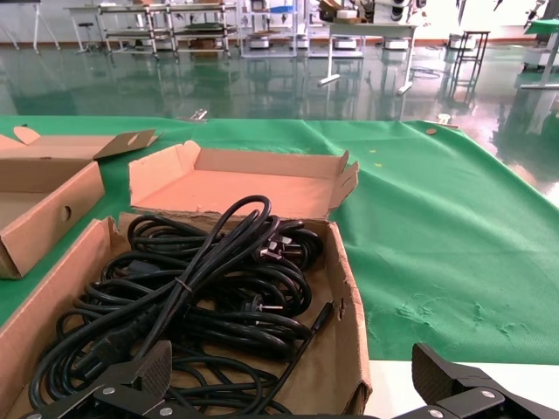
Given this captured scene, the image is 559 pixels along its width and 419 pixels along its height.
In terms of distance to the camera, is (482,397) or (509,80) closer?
(482,397)

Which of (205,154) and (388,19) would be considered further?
(388,19)

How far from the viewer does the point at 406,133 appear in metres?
0.686

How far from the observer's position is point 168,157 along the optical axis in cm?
48.6

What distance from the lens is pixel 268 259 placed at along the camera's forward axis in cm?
30.6

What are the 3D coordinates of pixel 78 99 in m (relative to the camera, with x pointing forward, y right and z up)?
(3.793, -2.274, 1.255)

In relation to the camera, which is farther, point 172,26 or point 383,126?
point 172,26

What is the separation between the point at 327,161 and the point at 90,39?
21.049 ft

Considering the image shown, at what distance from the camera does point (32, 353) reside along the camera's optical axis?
0.256 meters

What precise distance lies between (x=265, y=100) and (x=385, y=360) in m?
3.632

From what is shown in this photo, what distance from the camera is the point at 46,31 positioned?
215.67 inches

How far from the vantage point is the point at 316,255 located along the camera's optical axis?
0.342 metres

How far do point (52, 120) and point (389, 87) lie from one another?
3782 mm

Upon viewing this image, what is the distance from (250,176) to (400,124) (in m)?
0.386

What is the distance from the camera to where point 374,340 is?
11.06 inches

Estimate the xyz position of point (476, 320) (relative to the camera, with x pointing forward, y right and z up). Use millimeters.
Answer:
(296, 170, -96)

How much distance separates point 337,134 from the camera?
2.236 ft
